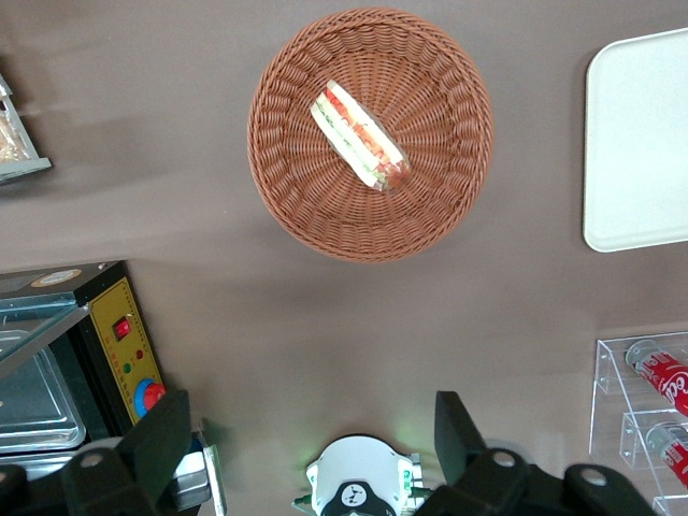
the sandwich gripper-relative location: right: 28 millimeters; up: 141 millimeters; forward: 316 millimeters
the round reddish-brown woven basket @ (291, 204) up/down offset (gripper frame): up: 64 millimeters
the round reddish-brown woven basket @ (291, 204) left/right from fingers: left: 58 millimeters
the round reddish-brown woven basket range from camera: 549 millimeters
